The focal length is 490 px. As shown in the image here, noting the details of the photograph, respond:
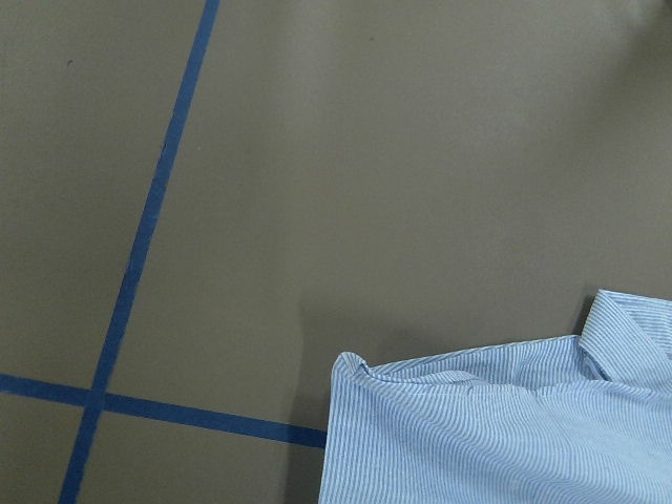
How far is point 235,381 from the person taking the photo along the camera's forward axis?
0.292 m

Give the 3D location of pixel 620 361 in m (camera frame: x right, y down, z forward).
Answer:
(0.183, 0.069, 0.314)

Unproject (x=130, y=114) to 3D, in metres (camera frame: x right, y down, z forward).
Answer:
(-0.137, -0.093, 0.324)

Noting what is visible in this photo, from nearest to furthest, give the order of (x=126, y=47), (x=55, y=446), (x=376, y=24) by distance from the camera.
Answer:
(x=55, y=446)
(x=126, y=47)
(x=376, y=24)

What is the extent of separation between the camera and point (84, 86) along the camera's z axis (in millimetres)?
325

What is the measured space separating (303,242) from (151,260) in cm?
9.5

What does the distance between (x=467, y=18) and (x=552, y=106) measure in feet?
0.310

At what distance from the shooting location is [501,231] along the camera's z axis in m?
0.336

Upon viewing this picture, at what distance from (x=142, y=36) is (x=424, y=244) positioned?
243 millimetres

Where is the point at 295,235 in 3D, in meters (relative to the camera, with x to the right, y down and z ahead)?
(-0.027, -0.012, 0.318)

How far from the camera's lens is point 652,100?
1.247 feet

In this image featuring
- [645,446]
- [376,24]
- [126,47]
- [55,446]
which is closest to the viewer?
[55,446]

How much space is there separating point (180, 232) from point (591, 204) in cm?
28.6

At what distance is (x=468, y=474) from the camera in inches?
11.18

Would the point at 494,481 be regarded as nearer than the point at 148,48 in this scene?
Yes

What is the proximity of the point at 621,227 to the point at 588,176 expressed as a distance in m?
0.043

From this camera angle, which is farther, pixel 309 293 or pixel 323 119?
pixel 323 119

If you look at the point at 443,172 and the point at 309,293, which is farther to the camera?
the point at 443,172

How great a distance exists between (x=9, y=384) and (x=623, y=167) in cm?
43.0

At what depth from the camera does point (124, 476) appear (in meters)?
0.273

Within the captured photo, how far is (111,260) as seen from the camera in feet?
0.984

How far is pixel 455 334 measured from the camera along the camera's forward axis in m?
0.315

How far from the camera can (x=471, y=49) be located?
0.370 meters
